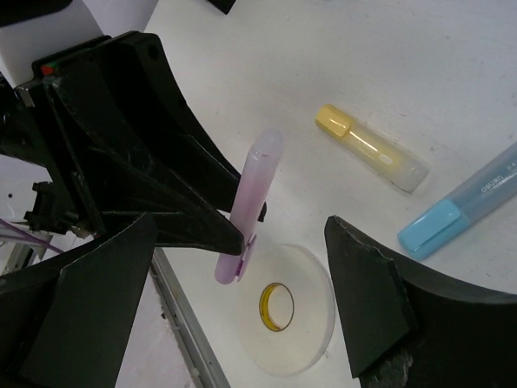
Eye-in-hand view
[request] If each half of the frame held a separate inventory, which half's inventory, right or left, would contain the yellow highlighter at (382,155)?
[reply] Right
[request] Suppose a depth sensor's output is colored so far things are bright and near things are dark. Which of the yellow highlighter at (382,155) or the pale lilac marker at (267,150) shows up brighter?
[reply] The yellow highlighter
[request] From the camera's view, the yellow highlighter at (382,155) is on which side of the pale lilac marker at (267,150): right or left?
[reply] Right
